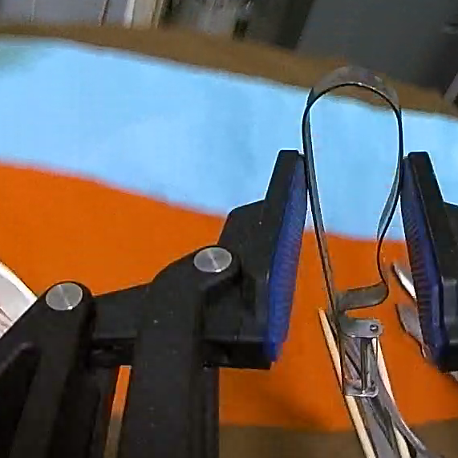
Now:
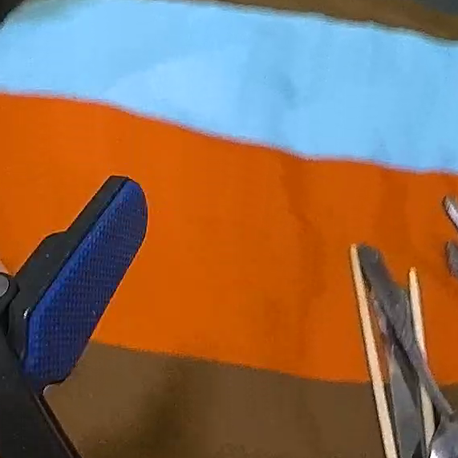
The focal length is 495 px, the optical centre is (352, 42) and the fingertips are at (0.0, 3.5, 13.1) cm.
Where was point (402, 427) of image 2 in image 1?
out of view
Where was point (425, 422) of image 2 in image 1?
[402, 457]
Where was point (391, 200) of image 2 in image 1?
[348, 267]
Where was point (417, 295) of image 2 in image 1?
[379, 350]
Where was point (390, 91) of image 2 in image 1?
[335, 158]
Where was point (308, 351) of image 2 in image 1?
[298, 406]
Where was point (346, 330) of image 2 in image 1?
[326, 384]
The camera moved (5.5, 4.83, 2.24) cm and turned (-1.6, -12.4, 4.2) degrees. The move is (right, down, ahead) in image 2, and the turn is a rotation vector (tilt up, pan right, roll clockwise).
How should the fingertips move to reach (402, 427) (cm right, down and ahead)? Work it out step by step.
Same point in image 1: out of view, so can't triangulate
Estimated depth ≈ 17.4 cm
Right of the camera ≈ 2.2 cm
Down from the camera ≈ 17.5 cm
From the fingertips = (right, down, depth) - fingertips = (2.2, 17.5, 17.4) - (0.0, 3.5, 13.1) = (2.2, 14.0, 4.3) cm
Is that point where the fingertips would close? no
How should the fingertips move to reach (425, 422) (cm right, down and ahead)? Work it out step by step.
Same point in image 1: (402, 457)
Lens distortion: too large to triangulate
Estimated depth ≈ 17.5 cm
Right of the camera ≈ 3.3 cm
Down from the camera ≈ 17.4 cm
From the fingertips = (right, down, depth) - fingertips = (3.3, 17.4, 17.5) - (0.0, 3.5, 13.1) = (3.3, 13.9, 4.4) cm
Is that point where the fingertips would close? no
